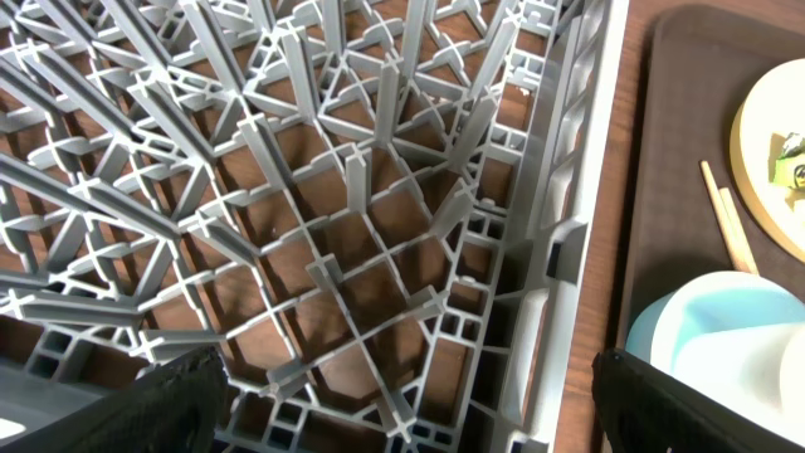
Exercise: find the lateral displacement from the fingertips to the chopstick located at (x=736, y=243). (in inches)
9.5 inches to the right
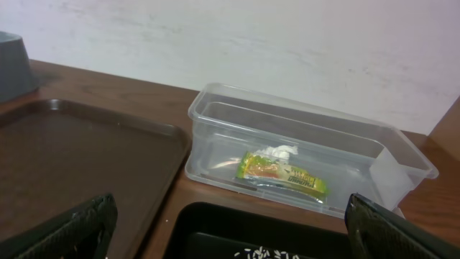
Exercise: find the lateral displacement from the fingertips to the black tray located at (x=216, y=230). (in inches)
0.5 inches to the left
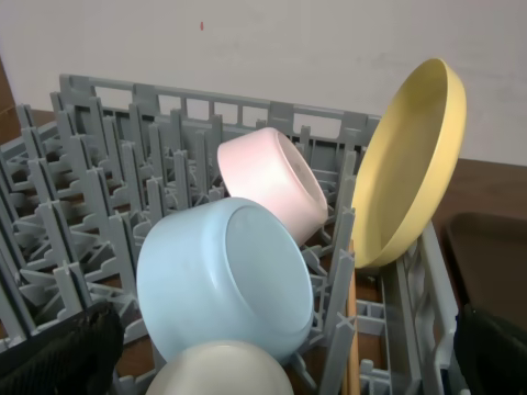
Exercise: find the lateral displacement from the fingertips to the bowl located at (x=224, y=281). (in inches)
1.2 inches to the left
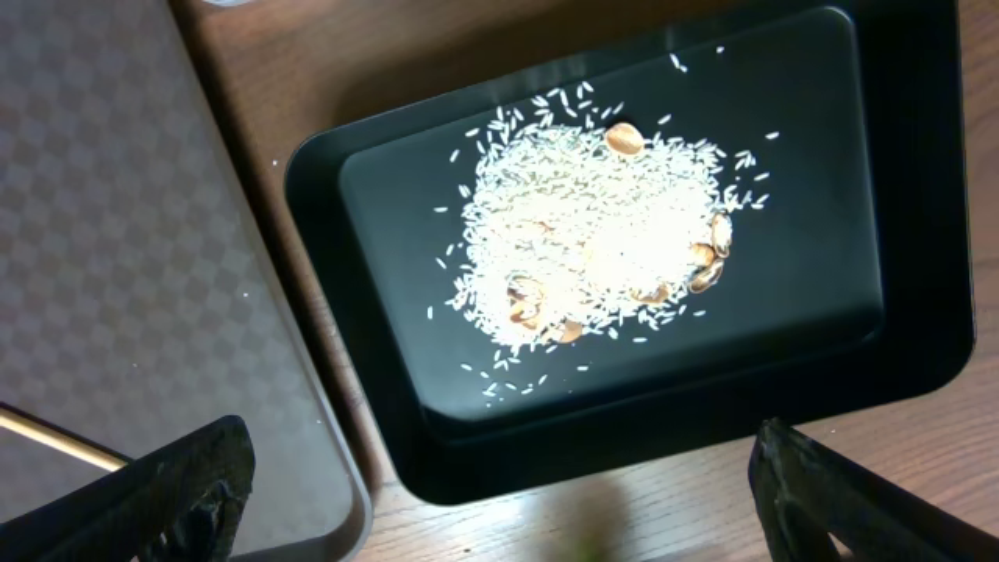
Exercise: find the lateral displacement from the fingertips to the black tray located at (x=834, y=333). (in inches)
6.9 inches to the right
